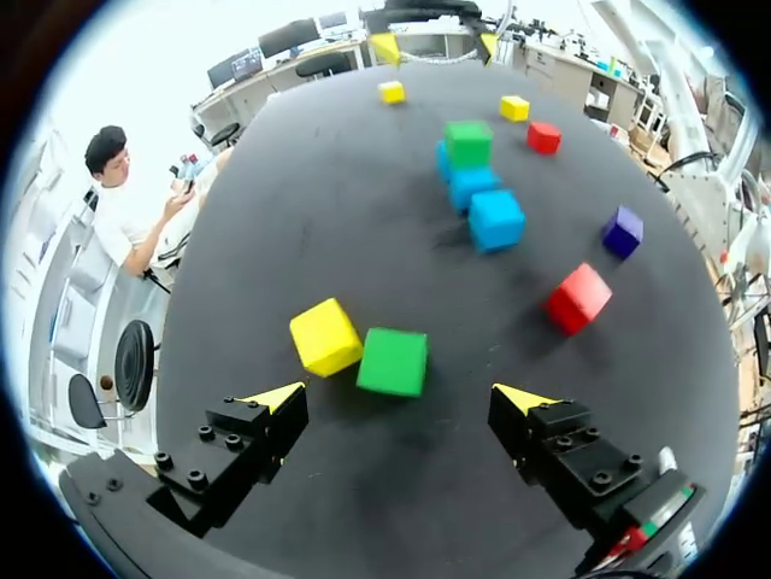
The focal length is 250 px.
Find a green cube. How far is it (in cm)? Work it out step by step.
Pixel: (393, 361)
Opposite edges: (389, 393), (397, 331)
Size in pixels = √((397 - 389)² + (393 - 331)²) = 63 px
Actual size ≈ 3.2 cm
Distance = focal length · actual size / size in pixels = 250 · 3.2 / 63 = 12.7 cm
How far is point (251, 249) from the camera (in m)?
0.212
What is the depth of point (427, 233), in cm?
19.3
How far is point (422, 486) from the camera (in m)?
0.115
